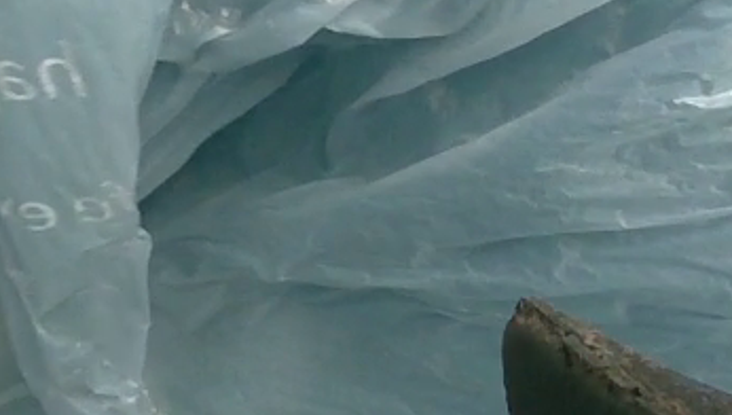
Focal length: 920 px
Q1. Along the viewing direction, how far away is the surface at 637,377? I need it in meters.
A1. 0.109 m

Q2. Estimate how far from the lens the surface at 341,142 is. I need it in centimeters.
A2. 22.8 cm

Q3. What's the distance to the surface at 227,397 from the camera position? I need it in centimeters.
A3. 28.8 cm

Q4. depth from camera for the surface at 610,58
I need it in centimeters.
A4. 17.2 cm

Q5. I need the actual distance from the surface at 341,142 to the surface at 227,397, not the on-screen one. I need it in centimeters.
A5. 10.4 cm

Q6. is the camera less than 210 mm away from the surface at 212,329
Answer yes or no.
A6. No

